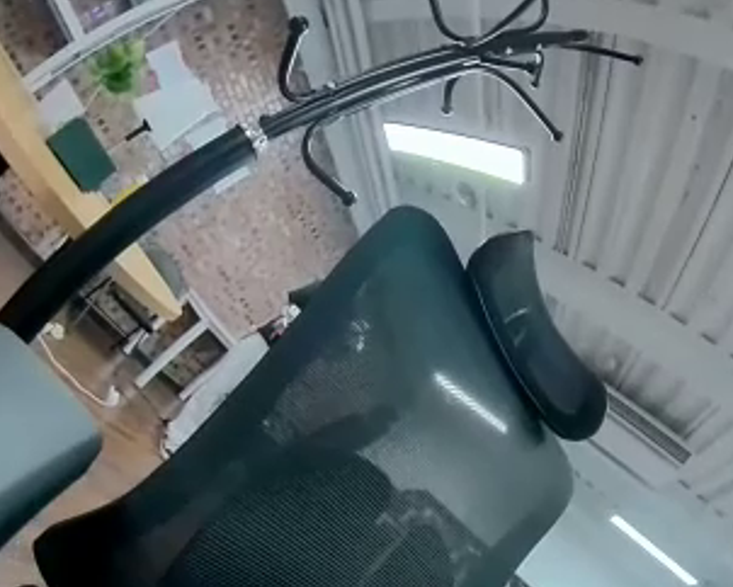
From where the camera stands, is pixel column 362, row 377 or pixel column 430, row 107 closer?
pixel column 362, row 377
how far away is pixel column 256, row 207 from the camera in this shot
10.3 ft
Camera distance of pixel column 673, row 571?
6.3 ft
Estimate the distance from the camera to pixel column 527, row 578.
9.5 ft
How far is it from pixel column 520, row 202 over to pixel column 430, row 107?
3.1 ft
More than 6 ft between the camera and pixel column 520, row 202? Yes or no?
yes
